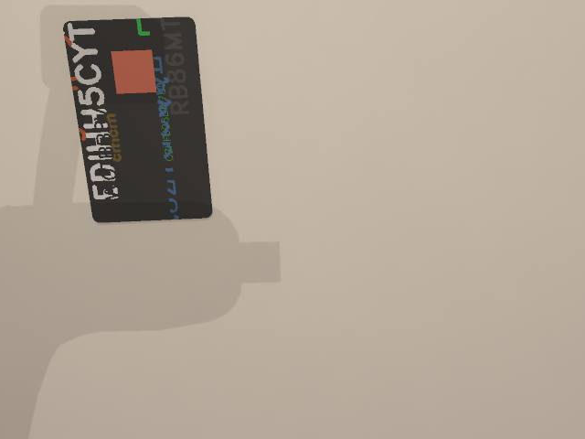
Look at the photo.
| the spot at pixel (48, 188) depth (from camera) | 9.5 in. |
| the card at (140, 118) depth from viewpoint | 9.1 in. |
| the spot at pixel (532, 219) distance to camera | 9.6 in. |
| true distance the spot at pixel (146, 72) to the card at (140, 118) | 0.8 in. |
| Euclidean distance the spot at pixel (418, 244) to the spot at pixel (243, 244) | 3.2 in. |
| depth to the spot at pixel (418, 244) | 9.7 in. |
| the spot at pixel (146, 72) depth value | 8.9 in. |
